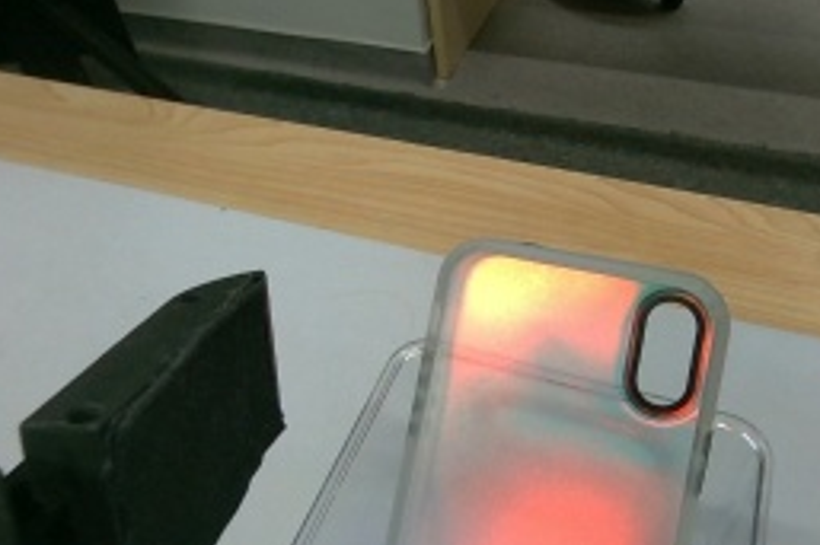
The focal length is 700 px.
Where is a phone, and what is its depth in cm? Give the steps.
Position in the image: (566, 393)
Edge pixels: (410, 433), (696, 485)
Apparent span = sqrt((696 - 410)**2 + (485 - 433)**2) = 291 px
Actual span ~ 7.2 cm
Distance = focal length * actual span / apparent span = 700 * 7.2 / 291 = 17.3 cm
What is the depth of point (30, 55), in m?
1.334
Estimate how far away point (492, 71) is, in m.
1.527
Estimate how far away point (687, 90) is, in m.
1.453
